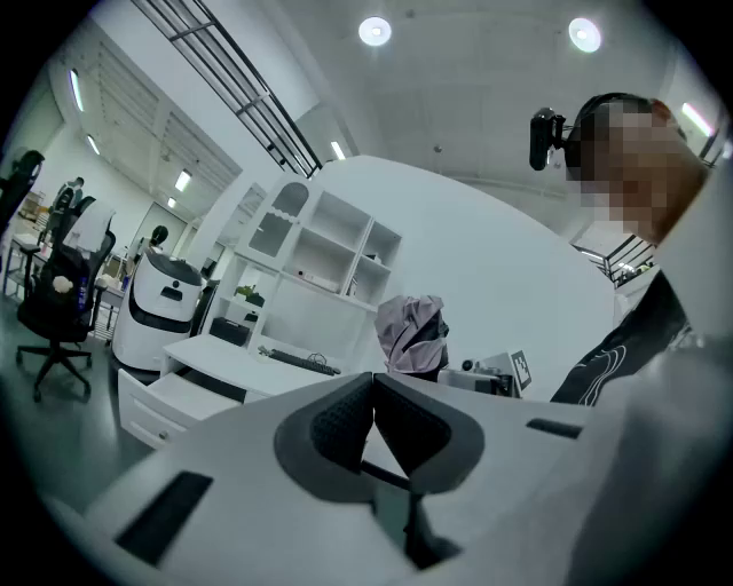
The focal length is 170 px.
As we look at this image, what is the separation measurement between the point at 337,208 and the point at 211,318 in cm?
110.9

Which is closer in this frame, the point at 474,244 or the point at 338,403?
the point at 338,403

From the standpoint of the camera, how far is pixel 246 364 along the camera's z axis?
69.1 cm

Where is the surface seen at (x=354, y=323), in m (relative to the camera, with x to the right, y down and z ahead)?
(-0.108, 0.278, 1.393)

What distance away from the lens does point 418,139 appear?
3.341 meters

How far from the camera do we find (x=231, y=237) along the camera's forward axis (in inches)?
190.61

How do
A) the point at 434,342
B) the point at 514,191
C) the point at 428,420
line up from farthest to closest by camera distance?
1. the point at 514,191
2. the point at 434,342
3. the point at 428,420

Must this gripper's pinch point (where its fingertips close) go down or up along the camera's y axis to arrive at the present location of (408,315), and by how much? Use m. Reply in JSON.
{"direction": "up", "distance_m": 0.024}

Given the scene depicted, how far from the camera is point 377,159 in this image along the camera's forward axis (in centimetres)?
234.0

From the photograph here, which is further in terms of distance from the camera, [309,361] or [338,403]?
[309,361]

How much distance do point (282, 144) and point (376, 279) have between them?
2802 millimetres

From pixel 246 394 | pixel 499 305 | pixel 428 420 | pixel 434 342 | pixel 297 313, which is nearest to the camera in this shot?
pixel 428 420

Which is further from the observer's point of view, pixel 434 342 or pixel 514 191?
pixel 514 191

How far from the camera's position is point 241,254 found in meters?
0.838

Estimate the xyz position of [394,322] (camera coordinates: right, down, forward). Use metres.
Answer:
(0.031, 0.038, 0.196)

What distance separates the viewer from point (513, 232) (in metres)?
1.213

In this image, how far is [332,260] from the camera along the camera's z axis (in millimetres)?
1278

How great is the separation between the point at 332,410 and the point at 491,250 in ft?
5.244

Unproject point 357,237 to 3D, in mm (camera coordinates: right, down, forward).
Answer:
(-77, -411, 1324)

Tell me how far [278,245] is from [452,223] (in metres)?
1.441

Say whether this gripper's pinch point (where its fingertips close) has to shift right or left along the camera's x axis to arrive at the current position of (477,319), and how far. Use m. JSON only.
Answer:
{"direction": "right", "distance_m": 0.751}

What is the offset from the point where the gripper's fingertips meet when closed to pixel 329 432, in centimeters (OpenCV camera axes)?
(-2.5, 1.1, -4.6)

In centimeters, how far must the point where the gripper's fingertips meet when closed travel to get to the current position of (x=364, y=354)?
109.8

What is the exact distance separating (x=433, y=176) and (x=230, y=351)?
97.96 inches

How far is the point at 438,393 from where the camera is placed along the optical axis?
0.075 metres

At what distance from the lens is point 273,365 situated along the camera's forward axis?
32.41 inches

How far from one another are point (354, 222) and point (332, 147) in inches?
152.11
